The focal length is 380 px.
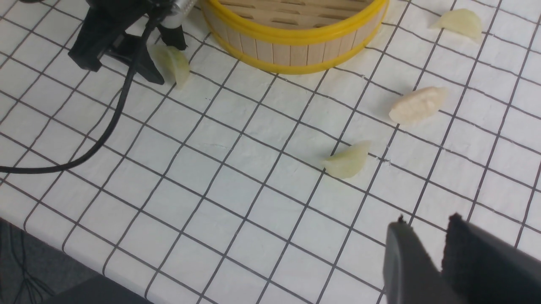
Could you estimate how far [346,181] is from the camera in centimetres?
38.6

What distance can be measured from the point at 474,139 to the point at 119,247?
0.373 m

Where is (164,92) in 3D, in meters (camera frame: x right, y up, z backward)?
(-0.127, 0.074, -0.428)

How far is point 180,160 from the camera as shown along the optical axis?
1.310 ft

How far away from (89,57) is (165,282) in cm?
21.3

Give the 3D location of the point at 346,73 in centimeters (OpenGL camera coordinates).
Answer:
(7.6, 9.6, -43.0)

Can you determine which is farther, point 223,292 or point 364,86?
point 364,86

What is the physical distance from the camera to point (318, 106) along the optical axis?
1.368ft

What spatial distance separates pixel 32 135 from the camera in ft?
1.362

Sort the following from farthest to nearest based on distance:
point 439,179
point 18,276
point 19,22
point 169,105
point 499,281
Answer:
point 18,276, point 19,22, point 169,105, point 439,179, point 499,281

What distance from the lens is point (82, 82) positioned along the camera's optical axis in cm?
43.6

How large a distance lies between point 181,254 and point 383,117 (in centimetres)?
25.0

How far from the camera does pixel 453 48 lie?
440mm

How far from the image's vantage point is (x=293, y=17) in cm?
42.7

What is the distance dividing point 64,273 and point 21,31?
2.737 feet

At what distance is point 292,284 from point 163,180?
165 mm

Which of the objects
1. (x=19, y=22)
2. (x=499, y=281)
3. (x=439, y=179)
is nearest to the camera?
(x=499, y=281)

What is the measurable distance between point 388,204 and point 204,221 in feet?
0.596

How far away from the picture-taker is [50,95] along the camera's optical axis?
43.1 centimetres

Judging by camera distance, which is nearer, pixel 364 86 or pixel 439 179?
pixel 439 179

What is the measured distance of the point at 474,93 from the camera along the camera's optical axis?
1.374ft

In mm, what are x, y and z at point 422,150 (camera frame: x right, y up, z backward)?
(149, 9, -397)
